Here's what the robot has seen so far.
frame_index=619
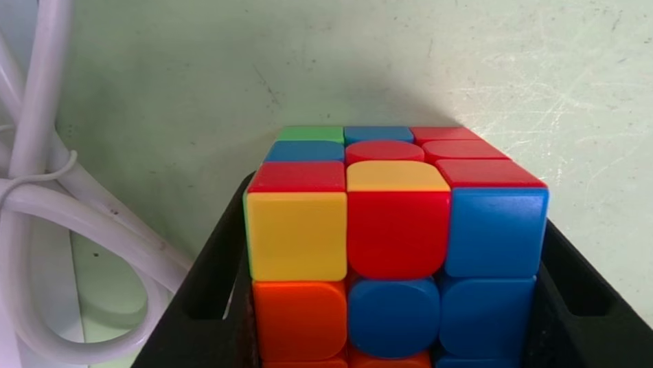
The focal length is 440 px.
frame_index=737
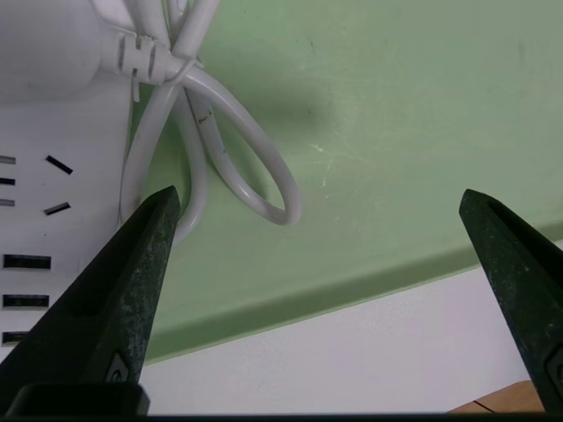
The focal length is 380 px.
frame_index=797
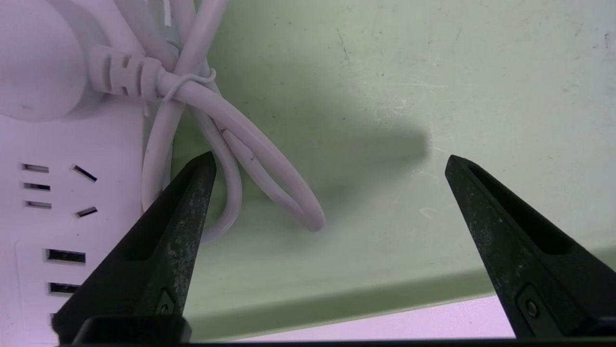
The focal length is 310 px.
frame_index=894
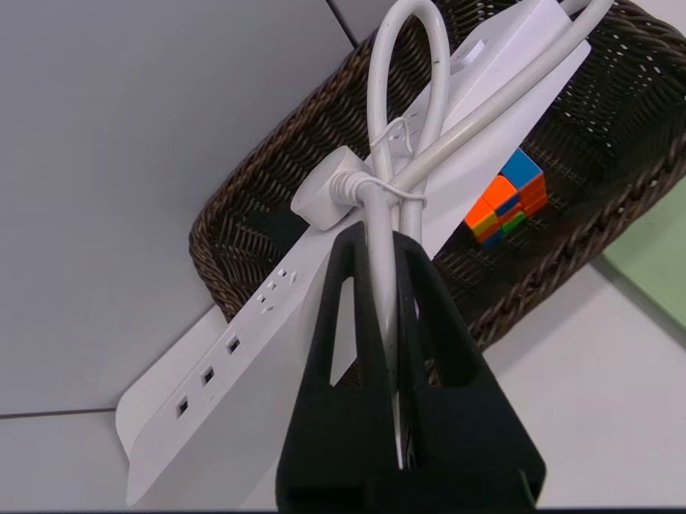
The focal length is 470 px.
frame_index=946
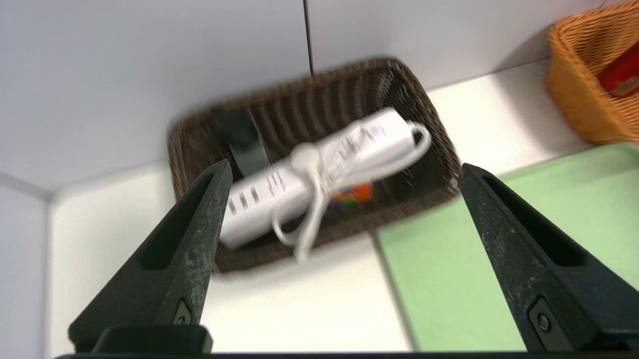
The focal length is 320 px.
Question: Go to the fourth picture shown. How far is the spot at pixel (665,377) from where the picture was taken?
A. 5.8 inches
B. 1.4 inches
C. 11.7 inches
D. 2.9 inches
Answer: C.

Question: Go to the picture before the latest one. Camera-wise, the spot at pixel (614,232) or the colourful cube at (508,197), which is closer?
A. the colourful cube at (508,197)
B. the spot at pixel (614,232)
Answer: B.

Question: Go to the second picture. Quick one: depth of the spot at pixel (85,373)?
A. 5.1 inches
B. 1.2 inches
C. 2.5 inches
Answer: C.

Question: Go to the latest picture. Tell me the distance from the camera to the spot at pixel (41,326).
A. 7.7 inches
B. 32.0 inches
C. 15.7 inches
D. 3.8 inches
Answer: C.

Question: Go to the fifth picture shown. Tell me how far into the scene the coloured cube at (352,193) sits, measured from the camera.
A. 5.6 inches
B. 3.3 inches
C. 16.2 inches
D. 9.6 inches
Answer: C.

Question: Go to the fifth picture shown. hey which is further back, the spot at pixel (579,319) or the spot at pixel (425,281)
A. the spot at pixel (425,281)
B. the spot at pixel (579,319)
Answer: A.

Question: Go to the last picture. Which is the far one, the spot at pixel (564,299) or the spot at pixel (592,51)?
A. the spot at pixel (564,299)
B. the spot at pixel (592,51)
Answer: B.

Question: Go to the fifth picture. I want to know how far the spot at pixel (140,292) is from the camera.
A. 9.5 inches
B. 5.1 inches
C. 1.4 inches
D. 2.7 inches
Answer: D.

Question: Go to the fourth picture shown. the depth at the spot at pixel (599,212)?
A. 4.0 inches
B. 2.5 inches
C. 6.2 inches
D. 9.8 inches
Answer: D.

